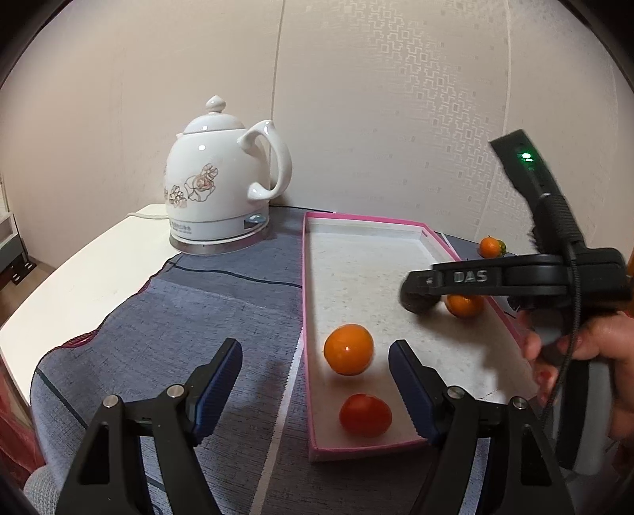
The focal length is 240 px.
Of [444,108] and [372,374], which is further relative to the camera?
[444,108]

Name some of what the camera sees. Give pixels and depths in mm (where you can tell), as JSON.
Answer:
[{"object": "pink-rimmed white tray", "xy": [308, 277]}, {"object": "stem", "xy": [463, 305], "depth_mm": 199}, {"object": "white kettle", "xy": [222, 185], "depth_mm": 241}, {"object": "red tomato", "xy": [365, 414], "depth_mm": 114}]

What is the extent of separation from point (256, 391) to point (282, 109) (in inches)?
15.22

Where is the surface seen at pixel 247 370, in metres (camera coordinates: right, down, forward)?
(-0.047, 0.065, 0.155)

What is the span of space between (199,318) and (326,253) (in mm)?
168

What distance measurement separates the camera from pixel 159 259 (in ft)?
0.859

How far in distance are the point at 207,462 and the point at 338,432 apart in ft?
0.264

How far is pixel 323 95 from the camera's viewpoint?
0.300 metres

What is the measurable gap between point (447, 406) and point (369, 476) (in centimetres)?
7.8

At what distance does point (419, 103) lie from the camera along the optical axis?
28.0 centimetres

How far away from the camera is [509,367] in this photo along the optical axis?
0.513ft

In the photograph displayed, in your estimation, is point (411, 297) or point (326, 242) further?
point (326, 242)

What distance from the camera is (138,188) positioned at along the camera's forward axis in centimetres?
43.0

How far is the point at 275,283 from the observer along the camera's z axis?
0.243m

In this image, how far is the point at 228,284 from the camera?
231 millimetres

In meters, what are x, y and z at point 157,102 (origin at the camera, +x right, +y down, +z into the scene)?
(-0.314, -0.350, 0.314)

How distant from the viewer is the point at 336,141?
341mm

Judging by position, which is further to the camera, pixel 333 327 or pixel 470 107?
pixel 470 107
